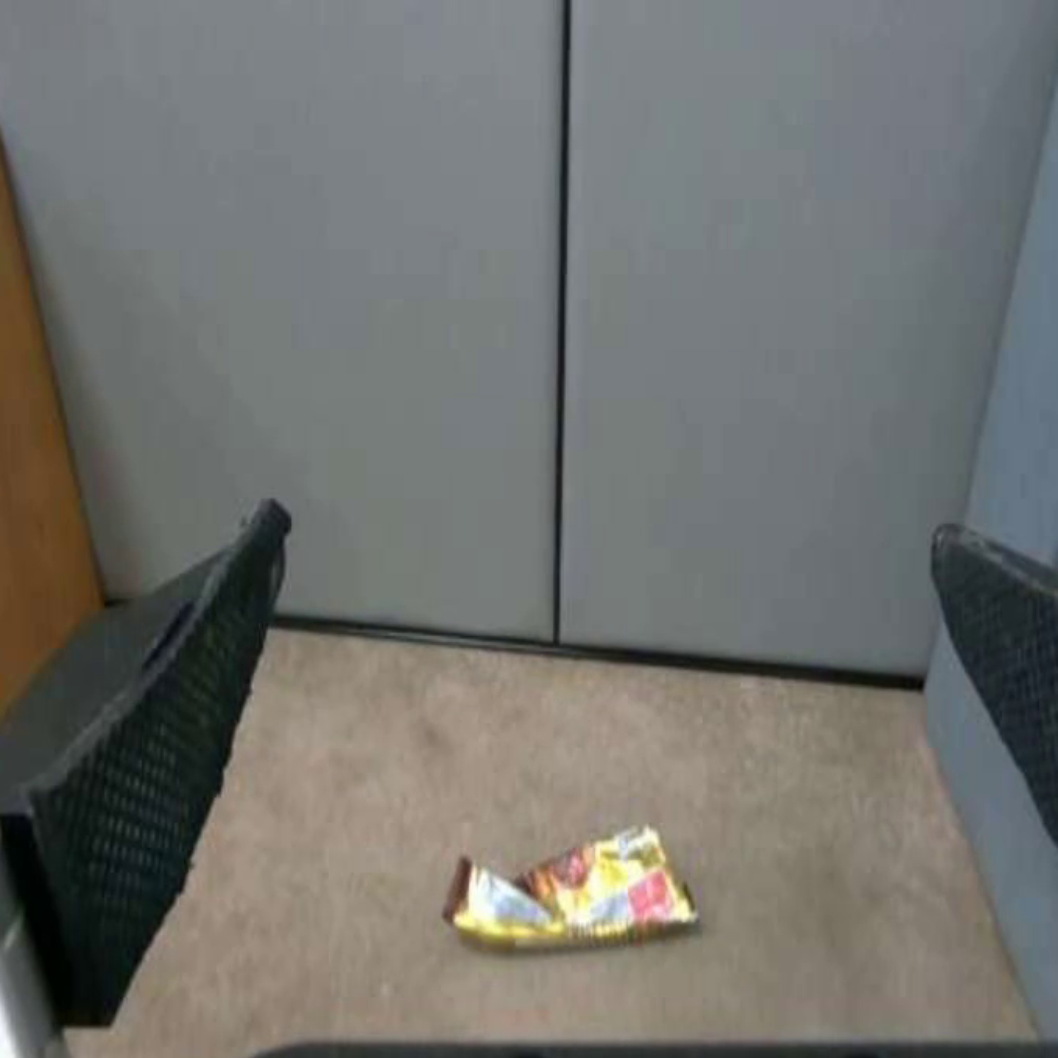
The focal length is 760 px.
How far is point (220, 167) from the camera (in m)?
0.723
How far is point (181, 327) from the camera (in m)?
0.786
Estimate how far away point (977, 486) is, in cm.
69.0
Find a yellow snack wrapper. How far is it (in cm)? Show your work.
Position in the image: (574, 893)
Edge pixels: (447, 916), (677, 876)
Span in the image = √((677 − 447)² + (916 − 876)²) = 233 px
Real span ≈ 18.8 cm
Distance from the camera = focal length × real span ÷ span in the image = 760 × 18.8 ÷ 233 = 61.3 cm
